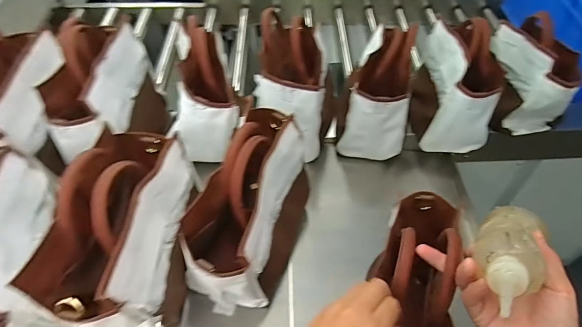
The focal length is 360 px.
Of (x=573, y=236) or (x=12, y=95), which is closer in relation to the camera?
(x=12, y=95)

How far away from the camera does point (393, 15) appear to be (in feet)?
3.797

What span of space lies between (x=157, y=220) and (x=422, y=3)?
3.600ft

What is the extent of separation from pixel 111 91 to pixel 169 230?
273mm

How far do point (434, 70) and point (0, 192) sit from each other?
763 mm

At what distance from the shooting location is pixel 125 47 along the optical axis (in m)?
0.692

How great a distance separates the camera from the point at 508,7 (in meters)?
1.087

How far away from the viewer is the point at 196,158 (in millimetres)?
668

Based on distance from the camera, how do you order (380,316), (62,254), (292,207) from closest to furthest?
(380,316), (62,254), (292,207)

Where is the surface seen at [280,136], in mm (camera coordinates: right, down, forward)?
(-13, -37, 520)

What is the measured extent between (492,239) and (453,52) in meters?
0.515

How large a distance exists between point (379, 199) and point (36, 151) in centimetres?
65.2

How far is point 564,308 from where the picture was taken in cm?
28.0

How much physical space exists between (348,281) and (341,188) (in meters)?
0.182

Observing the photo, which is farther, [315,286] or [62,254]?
[315,286]

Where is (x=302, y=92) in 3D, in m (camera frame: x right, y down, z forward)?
(0.022, -0.121, 0.637)

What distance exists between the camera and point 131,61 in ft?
2.297

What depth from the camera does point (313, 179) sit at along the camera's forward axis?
0.707m

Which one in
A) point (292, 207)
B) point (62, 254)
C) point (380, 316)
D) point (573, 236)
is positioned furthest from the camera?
point (573, 236)

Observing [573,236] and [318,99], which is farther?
[573,236]

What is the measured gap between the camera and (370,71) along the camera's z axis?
0.694 meters

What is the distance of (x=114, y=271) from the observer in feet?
1.337

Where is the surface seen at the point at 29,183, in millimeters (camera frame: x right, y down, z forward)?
(-356, 29, 541)
